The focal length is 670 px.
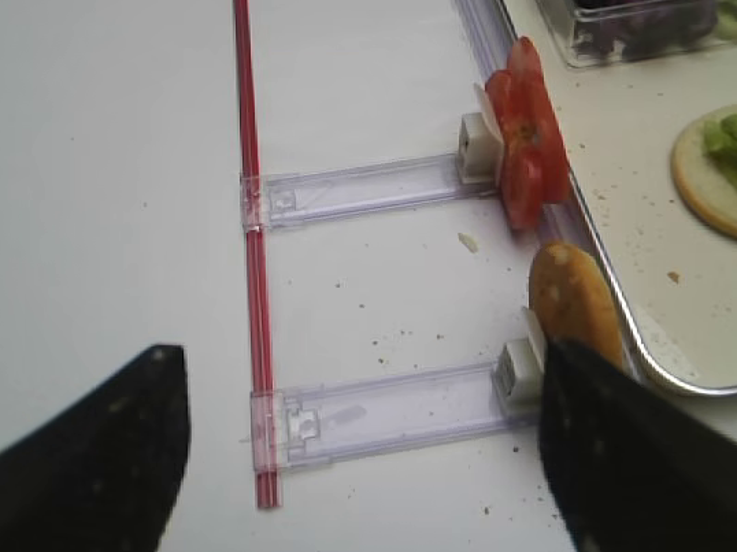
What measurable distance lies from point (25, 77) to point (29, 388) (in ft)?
0.770

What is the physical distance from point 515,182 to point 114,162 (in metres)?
0.248

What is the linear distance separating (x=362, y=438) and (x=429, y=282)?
0.302ft

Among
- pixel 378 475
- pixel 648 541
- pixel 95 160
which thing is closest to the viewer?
pixel 648 541

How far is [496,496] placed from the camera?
1.022 ft

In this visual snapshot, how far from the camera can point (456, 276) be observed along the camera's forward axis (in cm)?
36.9

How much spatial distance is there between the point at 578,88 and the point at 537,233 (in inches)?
4.60

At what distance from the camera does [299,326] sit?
1.172 ft

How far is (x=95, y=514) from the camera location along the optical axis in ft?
0.271

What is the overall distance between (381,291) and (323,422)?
0.255ft

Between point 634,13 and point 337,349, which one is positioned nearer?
point 337,349

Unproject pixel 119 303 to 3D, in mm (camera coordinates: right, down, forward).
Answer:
(-136, 15, 368)

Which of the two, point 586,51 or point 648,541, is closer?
point 648,541

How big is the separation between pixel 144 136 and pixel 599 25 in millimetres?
296

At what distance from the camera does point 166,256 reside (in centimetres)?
38.0

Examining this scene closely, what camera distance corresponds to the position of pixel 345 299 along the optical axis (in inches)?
14.35

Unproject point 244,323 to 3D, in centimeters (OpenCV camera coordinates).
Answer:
(-6.6, 2.5, 35.9)

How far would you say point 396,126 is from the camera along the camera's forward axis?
426 millimetres

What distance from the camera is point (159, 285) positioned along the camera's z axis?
0.372 metres

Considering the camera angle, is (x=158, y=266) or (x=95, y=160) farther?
(x=95, y=160)

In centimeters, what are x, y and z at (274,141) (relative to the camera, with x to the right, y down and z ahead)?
(-6.0, -8.5, 42.1)

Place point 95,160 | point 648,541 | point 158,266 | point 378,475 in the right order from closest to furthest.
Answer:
1. point 648,541
2. point 378,475
3. point 158,266
4. point 95,160

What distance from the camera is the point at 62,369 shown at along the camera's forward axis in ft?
1.150
